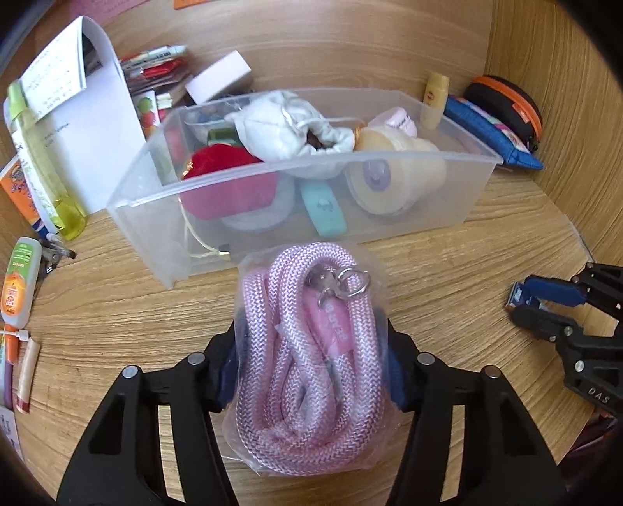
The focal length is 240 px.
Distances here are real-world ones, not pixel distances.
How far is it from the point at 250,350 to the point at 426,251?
0.464ft

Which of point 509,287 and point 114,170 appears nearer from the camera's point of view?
point 509,287

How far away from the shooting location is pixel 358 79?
28.9cm

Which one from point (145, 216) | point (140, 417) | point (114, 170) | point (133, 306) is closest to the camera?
point (140, 417)

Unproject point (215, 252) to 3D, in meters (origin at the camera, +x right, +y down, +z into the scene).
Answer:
(-0.059, 0.000, 0.138)

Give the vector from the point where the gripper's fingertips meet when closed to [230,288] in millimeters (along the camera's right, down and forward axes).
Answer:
(-52, -11, 16)

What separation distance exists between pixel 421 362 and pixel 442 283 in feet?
0.311

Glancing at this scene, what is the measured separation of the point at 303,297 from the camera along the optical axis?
0.112m

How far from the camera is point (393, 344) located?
0.087m

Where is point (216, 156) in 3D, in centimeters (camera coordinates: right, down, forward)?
(-6.9, -6.9, 15.4)

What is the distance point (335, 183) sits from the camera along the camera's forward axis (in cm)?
12.0

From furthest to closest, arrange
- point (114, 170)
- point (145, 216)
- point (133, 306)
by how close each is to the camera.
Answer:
point (114, 170), point (133, 306), point (145, 216)

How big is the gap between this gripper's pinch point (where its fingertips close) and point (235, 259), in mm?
61

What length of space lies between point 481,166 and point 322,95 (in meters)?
0.170

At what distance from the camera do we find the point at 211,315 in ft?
0.440

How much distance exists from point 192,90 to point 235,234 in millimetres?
200

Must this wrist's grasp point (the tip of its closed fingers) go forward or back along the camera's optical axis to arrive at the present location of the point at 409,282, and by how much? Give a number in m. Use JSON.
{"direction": "forward", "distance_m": 0.019}

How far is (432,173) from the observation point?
0.419 ft

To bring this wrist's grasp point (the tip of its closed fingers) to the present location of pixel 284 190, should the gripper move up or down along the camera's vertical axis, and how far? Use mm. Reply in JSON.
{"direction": "up", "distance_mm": 65}

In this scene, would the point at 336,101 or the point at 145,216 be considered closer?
the point at 145,216

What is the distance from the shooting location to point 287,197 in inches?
4.68

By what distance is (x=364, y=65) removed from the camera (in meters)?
0.273

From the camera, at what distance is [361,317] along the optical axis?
0.102 m

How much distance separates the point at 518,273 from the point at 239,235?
0.225 metres

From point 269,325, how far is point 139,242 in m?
0.086

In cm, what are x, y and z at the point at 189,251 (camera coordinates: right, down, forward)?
(-7.3, 0.0, 12.9)

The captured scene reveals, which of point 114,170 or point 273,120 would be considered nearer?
point 273,120
